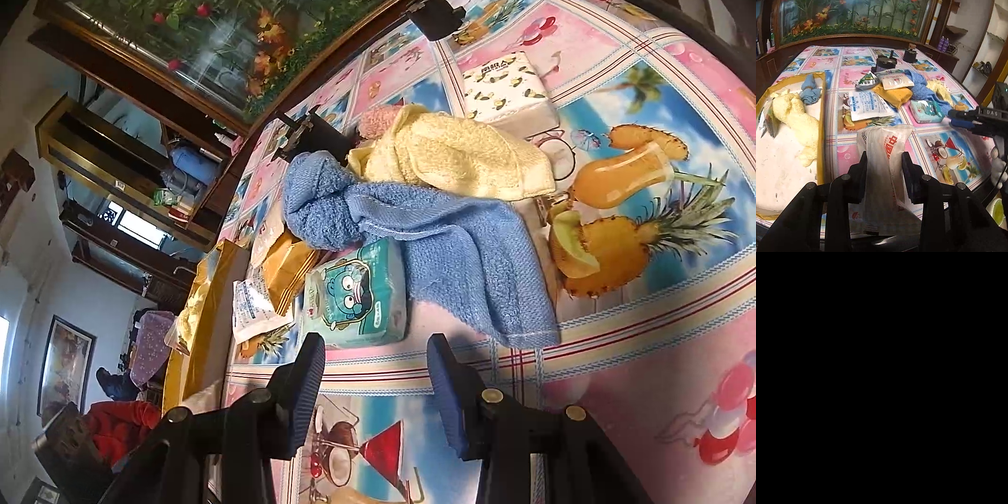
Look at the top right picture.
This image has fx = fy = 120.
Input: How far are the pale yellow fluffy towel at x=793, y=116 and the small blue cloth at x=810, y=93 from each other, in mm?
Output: 76 millimetres
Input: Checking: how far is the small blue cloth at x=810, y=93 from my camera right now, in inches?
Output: 8.5 inches
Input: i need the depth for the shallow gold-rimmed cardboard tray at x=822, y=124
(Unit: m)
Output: 0.150 metres
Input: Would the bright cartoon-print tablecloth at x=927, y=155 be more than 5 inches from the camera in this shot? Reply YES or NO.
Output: YES
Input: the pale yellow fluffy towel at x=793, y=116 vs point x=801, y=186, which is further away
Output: the pale yellow fluffy towel at x=793, y=116
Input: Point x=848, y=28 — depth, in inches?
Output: 37.4 inches
